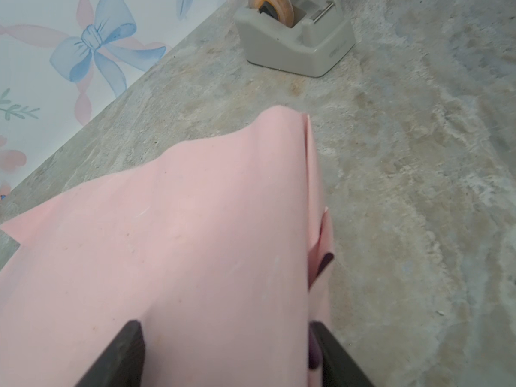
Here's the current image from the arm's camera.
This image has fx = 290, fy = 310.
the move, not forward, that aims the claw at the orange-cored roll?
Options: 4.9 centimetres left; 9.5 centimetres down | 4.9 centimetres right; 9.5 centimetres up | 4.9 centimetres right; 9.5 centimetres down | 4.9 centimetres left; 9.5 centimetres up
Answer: 4.9 centimetres right; 9.5 centimetres up
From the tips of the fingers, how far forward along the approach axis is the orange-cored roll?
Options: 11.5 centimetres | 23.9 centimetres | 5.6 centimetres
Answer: 23.9 centimetres
